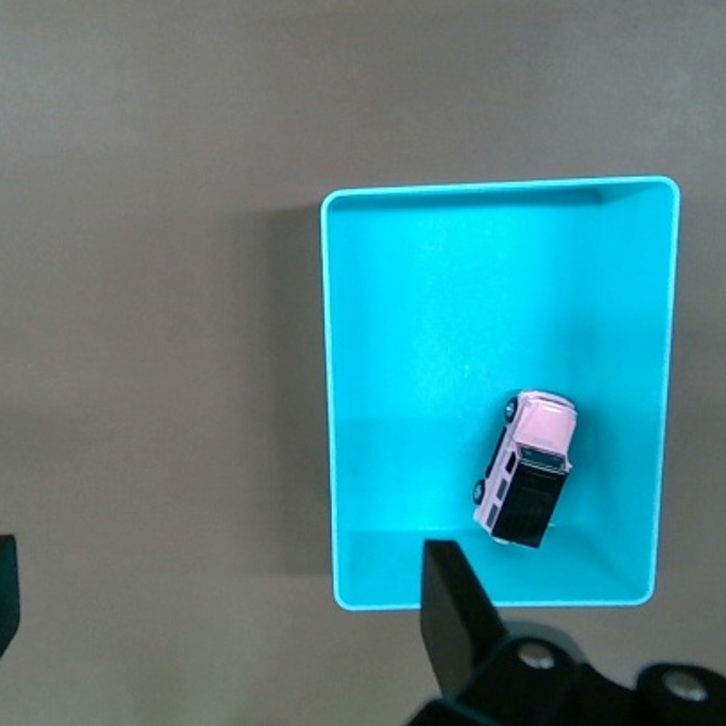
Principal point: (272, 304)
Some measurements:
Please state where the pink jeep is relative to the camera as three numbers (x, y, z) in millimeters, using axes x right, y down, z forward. [202, 133, 545]
